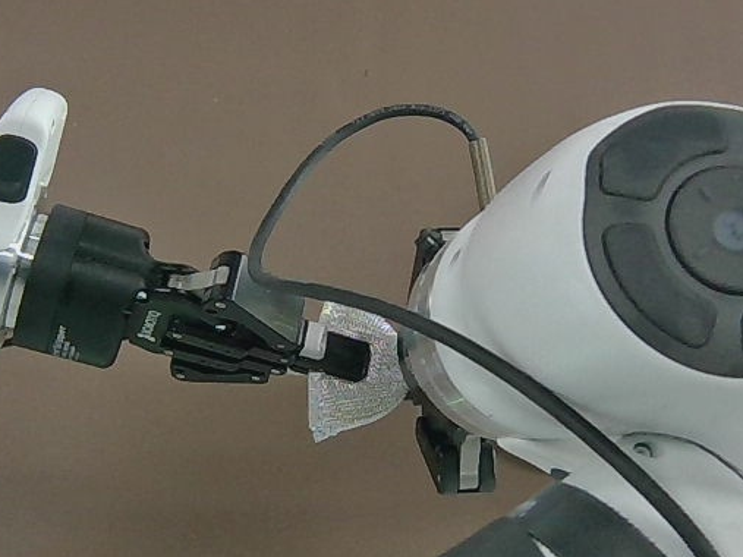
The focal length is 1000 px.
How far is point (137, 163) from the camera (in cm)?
87.6
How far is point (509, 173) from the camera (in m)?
0.870
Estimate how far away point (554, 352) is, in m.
0.257
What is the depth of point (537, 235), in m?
0.252
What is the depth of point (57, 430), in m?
0.846
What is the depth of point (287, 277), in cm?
85.7
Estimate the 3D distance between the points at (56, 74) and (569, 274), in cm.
73.8
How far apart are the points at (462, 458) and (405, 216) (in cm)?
41.9
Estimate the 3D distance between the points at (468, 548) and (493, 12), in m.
0.690
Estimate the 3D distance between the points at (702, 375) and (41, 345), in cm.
35.1
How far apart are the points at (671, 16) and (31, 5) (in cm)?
56.6
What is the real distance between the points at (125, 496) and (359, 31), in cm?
44.8
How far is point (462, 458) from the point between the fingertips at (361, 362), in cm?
9.1
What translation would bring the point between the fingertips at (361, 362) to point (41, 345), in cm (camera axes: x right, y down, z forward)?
-15.7, -1.2, -5.2
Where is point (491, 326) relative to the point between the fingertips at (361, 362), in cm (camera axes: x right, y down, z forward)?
3.5, -2.9, -26.0
